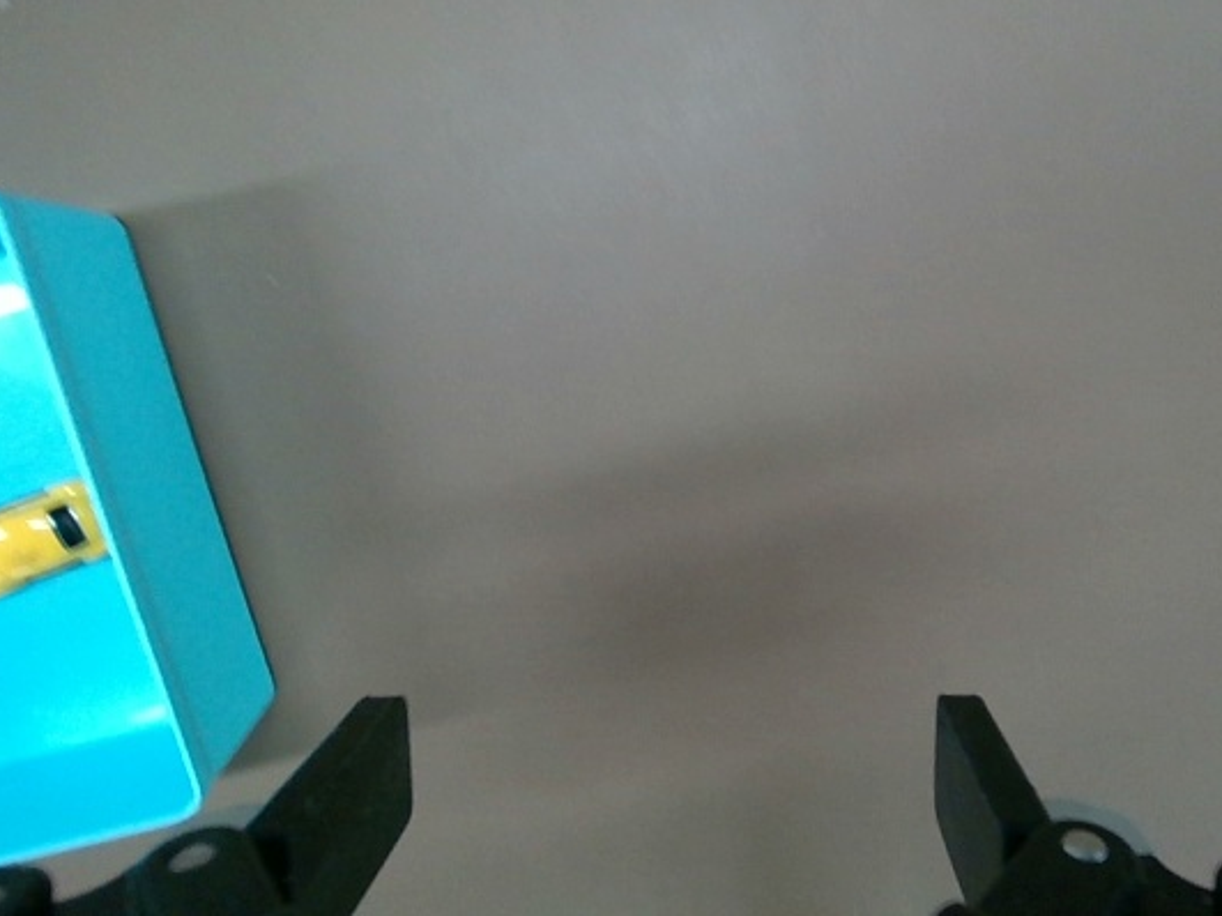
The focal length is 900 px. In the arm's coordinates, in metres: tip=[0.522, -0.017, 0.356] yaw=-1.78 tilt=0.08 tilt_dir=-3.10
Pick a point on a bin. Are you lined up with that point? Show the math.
Bin: at (162, 528)
Where the gripper would land: (701, 376)
Offset right in the picture ≈ -0.282 m
Offset up in the picture ≈ -0.063 m
Picture right, in the arm's axes = (cos(yaw), sin(yaw)) = (cos(-1.78), sin(-1.78)) = (-0.208, -0.978)
Picture up, in the arm's axes = (-sin(yaw), cos(yaw)) = (0.978, -0.208)
Move = offset right * picture right + offset up * picture up = -0.282 * (-0.208, -0.978) + (-0.063) * (0.978, -0.208) = (-0.003, 0.289) m
Goal = tip + move = (0.522, -0.017) + (-0.003, 0.289) = (0.519, 0.272) m
Length of the move = sqrt((-0.003)^2 + 0.289^2) = 0.289 m
Lined up (within 0.02 m)? 0.289 >= 0.02, so no
